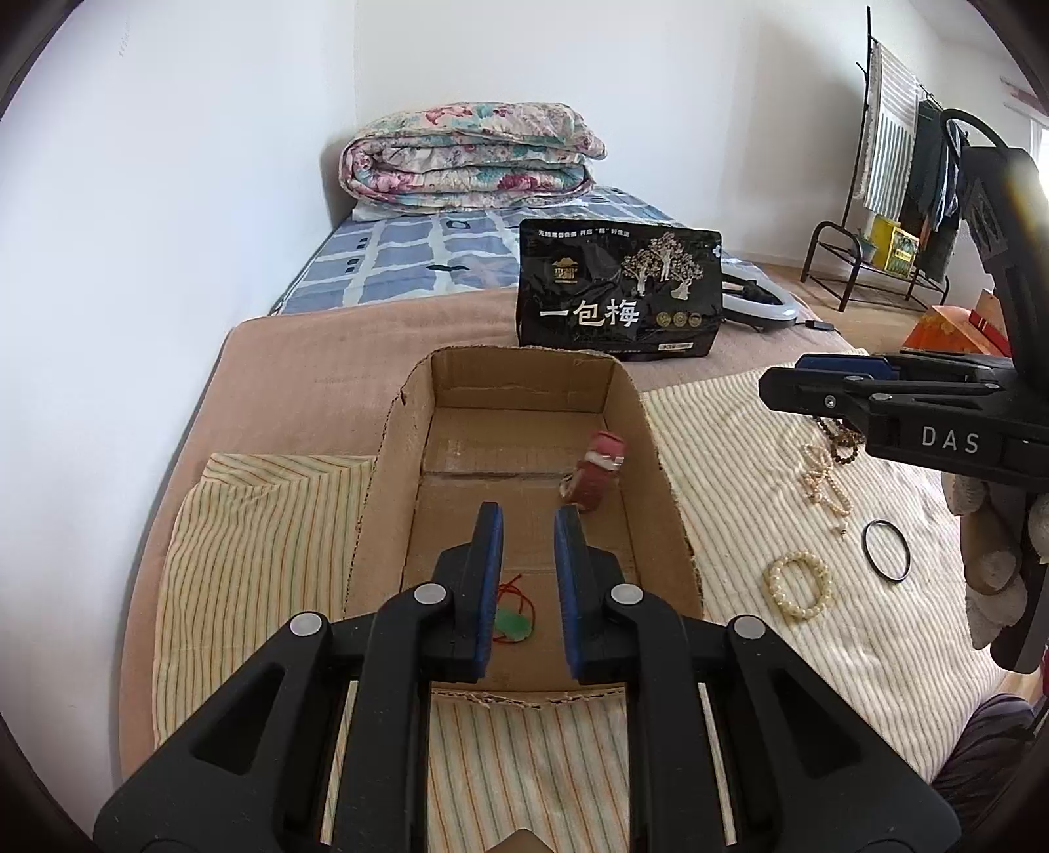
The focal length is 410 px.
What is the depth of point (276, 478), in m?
0.292
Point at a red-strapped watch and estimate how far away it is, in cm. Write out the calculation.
Location: (594, 470)
Edge pixels: (578, 461), (612, 482)
Size in pixels = √((612 − 578)² + (482 − 461)²) = 40 px
Physical size ≈ 2.6 cm
Depth = focal length × physical size / size in pixels = 410 × 2.6 / 40 = 26.6 cm
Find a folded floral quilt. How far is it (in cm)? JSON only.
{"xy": [466, 158], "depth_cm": 93.3}
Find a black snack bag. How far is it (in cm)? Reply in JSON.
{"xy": [620, 296], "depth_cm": 41.7}
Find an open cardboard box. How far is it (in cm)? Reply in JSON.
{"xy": [394, 460], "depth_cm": 25.8}
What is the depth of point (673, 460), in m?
0.331
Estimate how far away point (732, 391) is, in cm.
40.8
